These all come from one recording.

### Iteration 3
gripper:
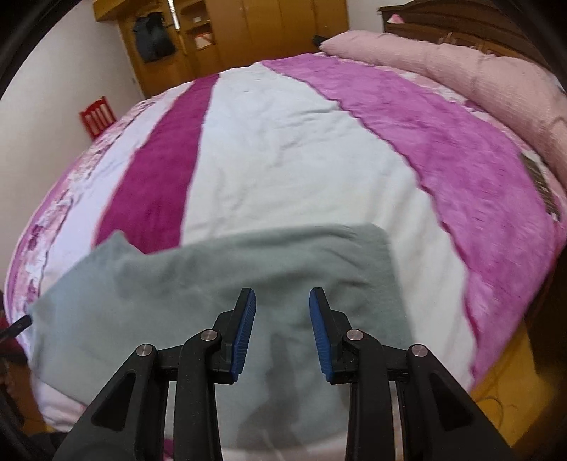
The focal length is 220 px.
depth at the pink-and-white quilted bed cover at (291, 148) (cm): 28.5

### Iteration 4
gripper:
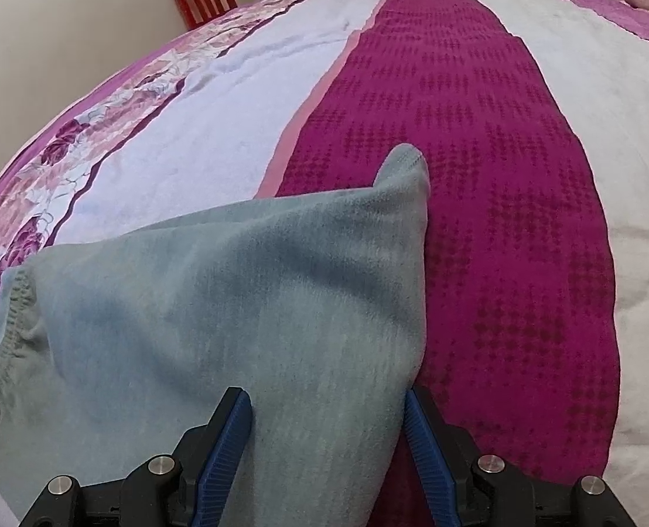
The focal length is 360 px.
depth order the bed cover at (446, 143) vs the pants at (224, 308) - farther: bed cover

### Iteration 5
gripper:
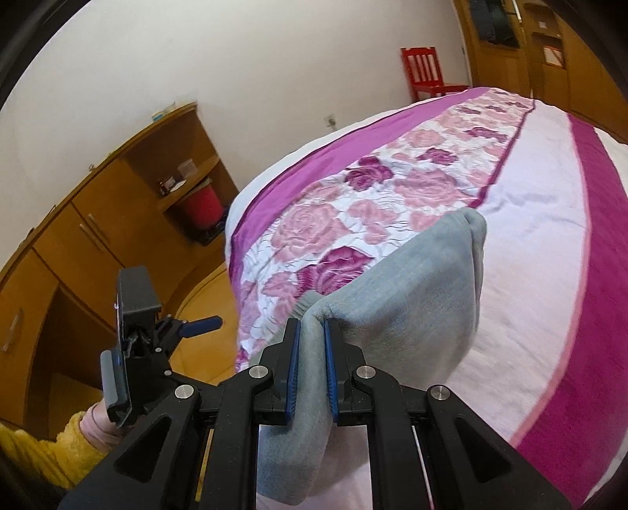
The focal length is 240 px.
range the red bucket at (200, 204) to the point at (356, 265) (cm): 107.0
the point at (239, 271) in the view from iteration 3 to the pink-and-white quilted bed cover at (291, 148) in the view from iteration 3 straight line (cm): 20.1
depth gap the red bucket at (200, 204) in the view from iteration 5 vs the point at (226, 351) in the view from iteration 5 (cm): 24.1
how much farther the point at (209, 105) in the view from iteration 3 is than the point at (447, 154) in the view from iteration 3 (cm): 26.6
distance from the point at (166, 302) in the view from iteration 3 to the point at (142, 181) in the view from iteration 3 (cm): 25.1
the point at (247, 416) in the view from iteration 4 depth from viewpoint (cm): 10.3
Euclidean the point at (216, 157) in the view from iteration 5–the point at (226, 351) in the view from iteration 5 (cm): 100.4
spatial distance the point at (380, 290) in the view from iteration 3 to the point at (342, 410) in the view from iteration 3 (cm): 8.7
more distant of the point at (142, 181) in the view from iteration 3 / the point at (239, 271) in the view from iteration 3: point at (142, 181) in the view from iteration 3
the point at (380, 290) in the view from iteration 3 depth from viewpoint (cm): 13.6
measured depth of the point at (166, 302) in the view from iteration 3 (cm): 17.1
